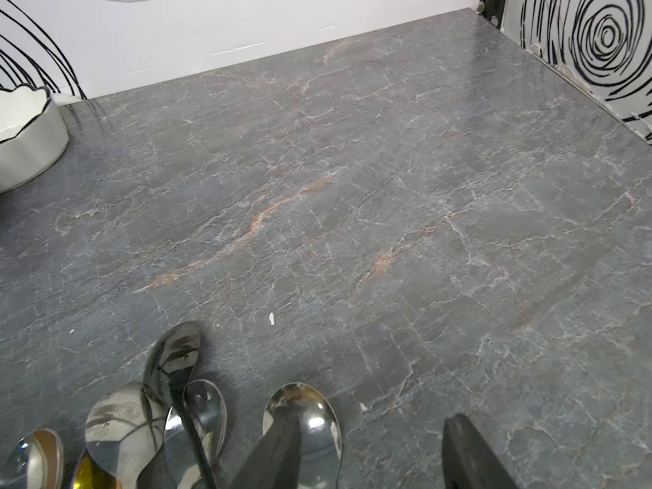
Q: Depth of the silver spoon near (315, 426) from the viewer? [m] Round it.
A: 0.19 m
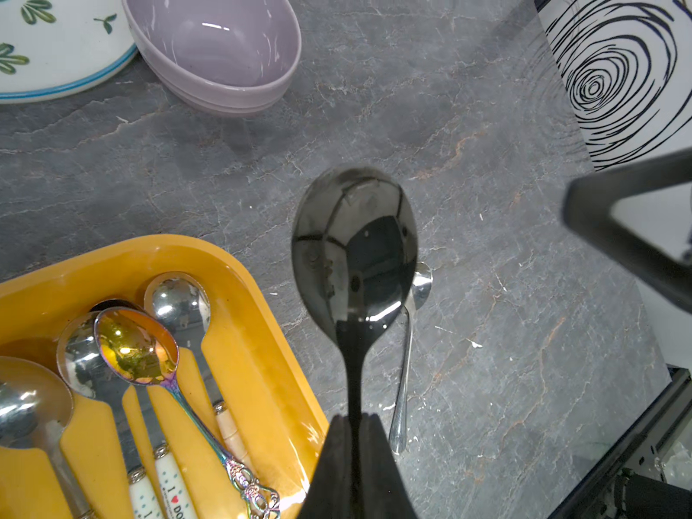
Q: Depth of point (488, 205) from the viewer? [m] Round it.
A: 0.38 m
